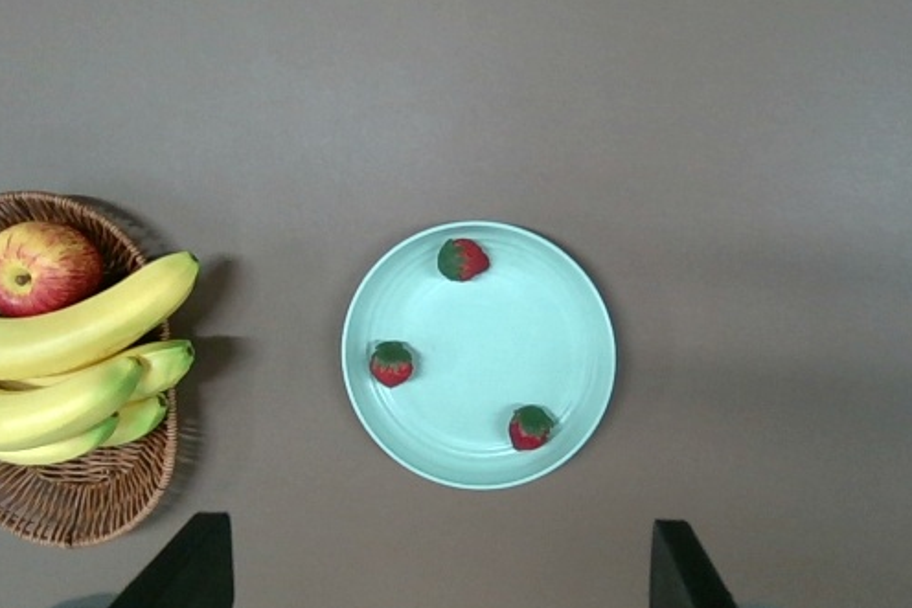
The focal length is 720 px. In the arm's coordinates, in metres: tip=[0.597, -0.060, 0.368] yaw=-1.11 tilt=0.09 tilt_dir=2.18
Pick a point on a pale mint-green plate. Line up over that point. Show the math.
Pale mint-green plate: pixel (515, 337)
Spot straight below the gripper: (520, 323)
Error right in the picture ≈ -0.003 m
Error up in the picture ≈ -0.011 m
Picture right, in the arm's axes = (cos(yaw), sin(yaw)) = (cos(-1.11), sin(-1.11)) = (0.445, -0.896)
Picture up, in the arm's axes = (-sin(yaw), cos(yaw)) = (0.896, 0.445)
Move = error right · picture right + error up · picture up = -0.003 · (0.445, -0.896) + (-0.011) · (0.896, 0.445) = (-0.011, -0.002) m
New position = tip + move = (0.597, -0.060) + (-0.011, -0.002) = (0.586, -0.062) m
Length of the move = √((-0.011)² + (-0.002)²) = 0.011 m
Lined up before the move (within 0.02 m)? 0.011 < 0.02, so yes
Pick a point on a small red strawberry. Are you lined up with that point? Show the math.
Small red strawberry: pixel (464, 259)
Spot straight below the gripper: (520, 323)
Error right in the picture ≈ -0.037 m
Error up in the picture ≈ 0.049 m
Picture right, in the arm's axes = (cos(yaw), sin(yaw)) = (cos(-1.11), sin(-1.11)) = (0.445, -0.896)
Picture up, in the arm's axes = (-sin(yaw), cos(yaw)) = (0.896, 0.445)
Move = error right · picture right + error up · picture up = -0.037 · (0.445, -0.896) + 0.049 · (0.896, 0.445) = (0.027, 0.055) m
New position = tip + move = (0.597, -0.060) + (0.027, 0.055) = (0.624, -0.005) m
Length of the move = √(0.027² + 0.055²) = 0.061 m
Lined up (within 0.02 m)? 0.061 ≥ 0.02, so no
